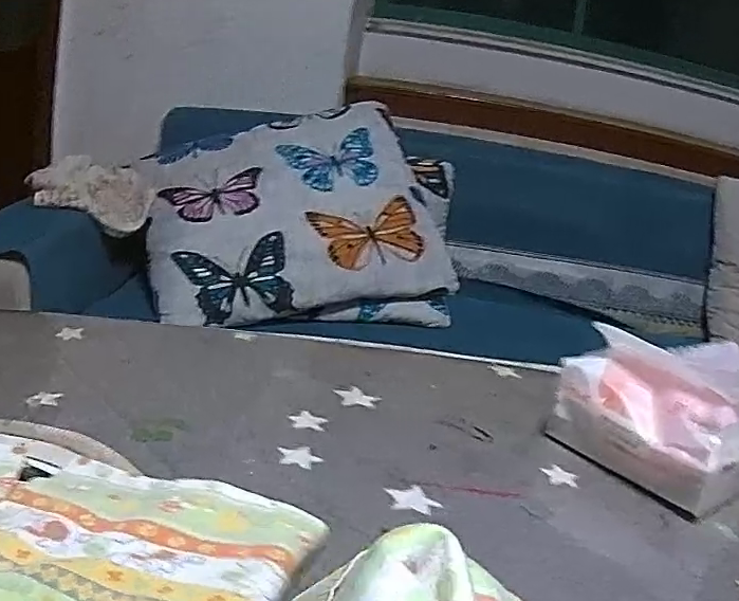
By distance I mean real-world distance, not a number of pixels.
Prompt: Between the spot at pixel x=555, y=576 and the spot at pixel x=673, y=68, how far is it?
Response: 256 cm

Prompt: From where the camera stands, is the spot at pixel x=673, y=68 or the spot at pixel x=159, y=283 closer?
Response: the spot at pixel x=159, y=283

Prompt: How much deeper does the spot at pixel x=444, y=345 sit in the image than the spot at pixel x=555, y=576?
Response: 118 cm

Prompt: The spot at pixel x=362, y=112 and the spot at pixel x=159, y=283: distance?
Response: 61 cm

